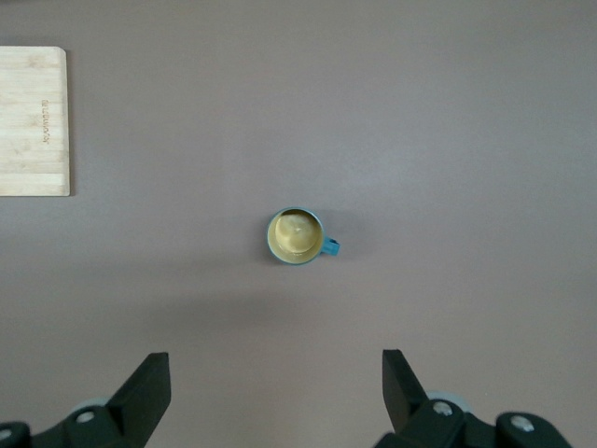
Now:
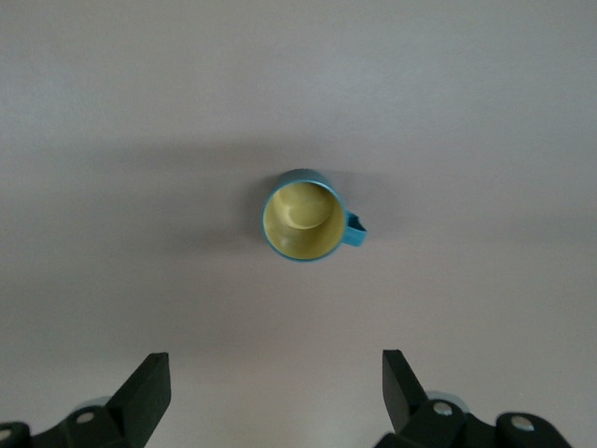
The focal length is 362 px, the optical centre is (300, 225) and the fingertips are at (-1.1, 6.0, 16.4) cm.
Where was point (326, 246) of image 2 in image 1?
[311, 255]
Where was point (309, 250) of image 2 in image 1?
[300, 255]
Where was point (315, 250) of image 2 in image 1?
[304, 254]
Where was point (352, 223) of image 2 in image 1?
[330, 241]
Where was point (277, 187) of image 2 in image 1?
[277, 214]
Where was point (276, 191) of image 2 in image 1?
[276, 217]
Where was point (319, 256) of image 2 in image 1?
[306, 261]
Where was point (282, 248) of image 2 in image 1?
[280, 256]
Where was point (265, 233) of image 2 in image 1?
[269, 241]
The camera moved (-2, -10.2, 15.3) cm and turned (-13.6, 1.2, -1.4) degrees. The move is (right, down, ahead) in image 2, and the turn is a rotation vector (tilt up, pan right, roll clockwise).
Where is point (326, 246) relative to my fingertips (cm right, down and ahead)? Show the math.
Match in image 1: (311, 255)
Lens distortion: small
With the camera's turn undone = (311, 255) rotated by (13.6, -1.2, 1.4) degrees = (304, 169)
Shift in y = 169 - 246 = -77 px
Pixels from centre = 169 - 225 = -56 px
Depth = (focal length * move down - pixels from centre * move ahead) / shift = (362 * (-10.2) - (-56) * 15.3) / (-77) = (-3692.4 - (-856.8)) / (-77) = -2835.6 / (-77) = 36.8 cm
Right of the camera = (x - centre x) * depth / focal length = (326 - 300) * 36.8 / 362 = 2.6 cm
Down from the camera = (y - centre y) * depth / focal length = (246 - 225) * 36.8 / 362 = 2.1 cm
Offset = (right, down, depth) - fingertips = (2.6, 2.1, 36.8) - (-1.1, 6.0, 16.4) = (3.7, -3.9, 20.4) cm
Between the fingers? no
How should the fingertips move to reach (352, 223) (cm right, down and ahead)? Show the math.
Match in image 1: (330, 241)
Lens distortion: small
With the camera's turn undone = (330, 241) rotated by (13.6, -1.2, 1.4) degrees = (323, 155)
Shift in y = 155 - 223 = -68 px
Pixels from centre = 155 - 225 = -70 px
Depth = (focal length * move down - pixels from centre * move ahead) / shift = (362 * (-10.2) - (-70) * 15.3) / (-68) = (-3692.4 - (-1071)) / (-68) = -2621.4 / (-68) = 38.6 cm
Right of the camera = (x - centre x) * depth / focal length = (352 - 300) * 38.6 / 362 = 5.5 cm
Down from the camera = (y - centre y) * depth / focal length = (223 - 225) * 38.6 / 362 = -0.2 cm
Offset = (right, down, depth) - fingertips = (5.5, -0.2, 38.6) - (-1.1, 6.0, 16.4) = (6.6, -6.2, 22.2) cm
Between the fingers? no
